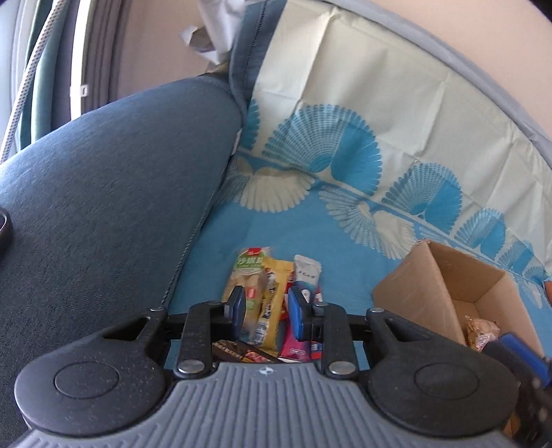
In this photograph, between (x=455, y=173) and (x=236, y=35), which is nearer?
(x=236, y=35)

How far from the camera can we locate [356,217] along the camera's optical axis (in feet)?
1.732

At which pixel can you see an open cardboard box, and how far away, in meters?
(414,296), 0.285 meters

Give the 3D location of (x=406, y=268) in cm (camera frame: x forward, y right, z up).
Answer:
(31.7, 19.4, -5.3)

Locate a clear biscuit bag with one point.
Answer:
(479, 331)

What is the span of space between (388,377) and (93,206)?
0.573 feet

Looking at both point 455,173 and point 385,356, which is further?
point 455,173

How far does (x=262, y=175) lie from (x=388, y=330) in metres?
0.467

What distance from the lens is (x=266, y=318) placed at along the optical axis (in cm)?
26.3

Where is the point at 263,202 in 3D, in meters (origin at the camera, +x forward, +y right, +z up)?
(0.464, -0.007, 0.051)

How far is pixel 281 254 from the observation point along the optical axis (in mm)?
387

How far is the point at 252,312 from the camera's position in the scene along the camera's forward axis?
0.260 meters

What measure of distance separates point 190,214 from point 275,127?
0.295 metres

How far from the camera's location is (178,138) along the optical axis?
254mm

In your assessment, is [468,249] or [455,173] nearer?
[455,173]

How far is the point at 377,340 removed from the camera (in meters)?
0.076

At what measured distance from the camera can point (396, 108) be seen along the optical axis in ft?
1.524

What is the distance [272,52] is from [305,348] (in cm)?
51.5

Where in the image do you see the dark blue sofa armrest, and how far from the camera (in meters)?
[103,189], 0.149 meters

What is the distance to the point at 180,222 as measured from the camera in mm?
235
